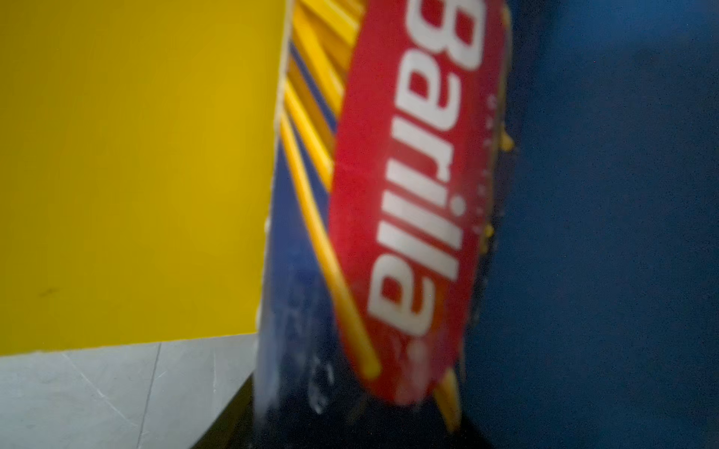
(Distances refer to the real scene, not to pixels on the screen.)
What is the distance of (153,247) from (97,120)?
0.038 m

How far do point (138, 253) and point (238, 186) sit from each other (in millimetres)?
38

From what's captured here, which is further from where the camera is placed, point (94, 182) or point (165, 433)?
point (165, 433)

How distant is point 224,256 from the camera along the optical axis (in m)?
0.098

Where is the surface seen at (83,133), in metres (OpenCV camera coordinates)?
(-0.072, -0.024, 0.069)

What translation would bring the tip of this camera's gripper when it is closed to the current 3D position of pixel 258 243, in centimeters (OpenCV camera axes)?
(-3.4, -4.3, 0.9)

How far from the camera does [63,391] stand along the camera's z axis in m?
0.370

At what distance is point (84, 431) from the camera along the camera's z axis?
398 mm

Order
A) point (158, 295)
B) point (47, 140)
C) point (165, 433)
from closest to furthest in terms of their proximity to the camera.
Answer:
point (47, 140) < point (158, 295) < point (165, 433)

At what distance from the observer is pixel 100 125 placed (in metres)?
0.071

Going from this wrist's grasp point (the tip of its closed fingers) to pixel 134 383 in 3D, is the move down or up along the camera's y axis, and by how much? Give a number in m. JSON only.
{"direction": "down", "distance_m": 0.201}

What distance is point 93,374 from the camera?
1.268ft

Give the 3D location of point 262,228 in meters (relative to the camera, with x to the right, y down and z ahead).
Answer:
(-0.033, 0.002, 0.103)

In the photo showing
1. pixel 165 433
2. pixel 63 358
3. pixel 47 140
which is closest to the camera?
pixel 47 140

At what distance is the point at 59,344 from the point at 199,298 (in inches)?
1.51

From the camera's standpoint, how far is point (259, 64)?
89mm

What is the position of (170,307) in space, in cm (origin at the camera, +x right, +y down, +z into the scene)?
(-6.4, 2.8, 9.2)

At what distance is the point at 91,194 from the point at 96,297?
0.031 meters

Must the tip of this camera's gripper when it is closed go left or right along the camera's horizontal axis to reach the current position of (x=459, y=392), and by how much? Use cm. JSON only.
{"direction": "right", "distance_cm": 3.1}

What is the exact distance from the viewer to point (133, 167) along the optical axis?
7.7 centimetres

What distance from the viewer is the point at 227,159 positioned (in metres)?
0.090

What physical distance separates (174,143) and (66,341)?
0.220ft

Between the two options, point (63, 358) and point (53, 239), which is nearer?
point (53, 239)

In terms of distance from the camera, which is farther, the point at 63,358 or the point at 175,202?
the point at 63,358

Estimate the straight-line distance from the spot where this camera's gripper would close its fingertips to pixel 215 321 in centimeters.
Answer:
5.4

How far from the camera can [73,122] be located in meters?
0.068
